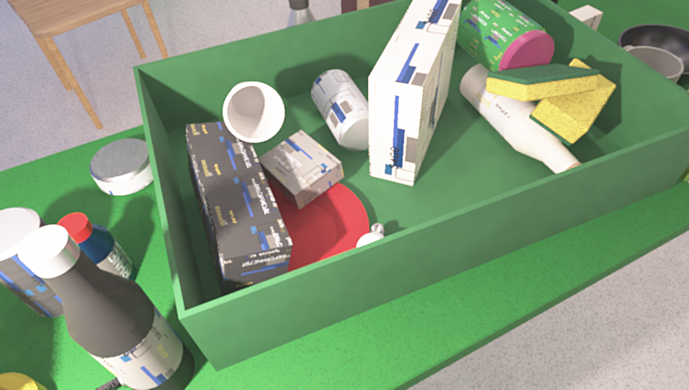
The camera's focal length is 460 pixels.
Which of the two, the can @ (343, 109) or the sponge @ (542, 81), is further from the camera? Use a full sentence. Between the can @ (343, 109) and the sponge @ (542, 81), the object deeper in the scene is the can.
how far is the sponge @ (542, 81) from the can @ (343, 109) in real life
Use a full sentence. The direct distance between the can @ (343, 109) and the sponge @ (542, 81) works out to 25.1 centimeters.
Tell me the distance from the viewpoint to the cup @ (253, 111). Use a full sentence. The cup @ (253, 111) lies at roughly 59.5 centimeters from the camera.
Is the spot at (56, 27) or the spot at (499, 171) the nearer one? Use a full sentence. Looking at the spot at (56, 27) and the spot at (499, 171), what sits nearer the lens is the spot at (499, 171).
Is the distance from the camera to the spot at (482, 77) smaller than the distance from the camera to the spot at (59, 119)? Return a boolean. True
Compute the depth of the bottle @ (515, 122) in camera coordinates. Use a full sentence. The camera's distance to the bottle @ (515, 122) comes out to 61.8 centimeters.
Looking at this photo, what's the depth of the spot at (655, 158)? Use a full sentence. Along the camera's viewing axis, the spot at (655, 158) is 51.7 centimeters out.
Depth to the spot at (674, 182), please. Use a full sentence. The z-distance from the camera to the spot at (674, 182) is 59.0 centimeters.
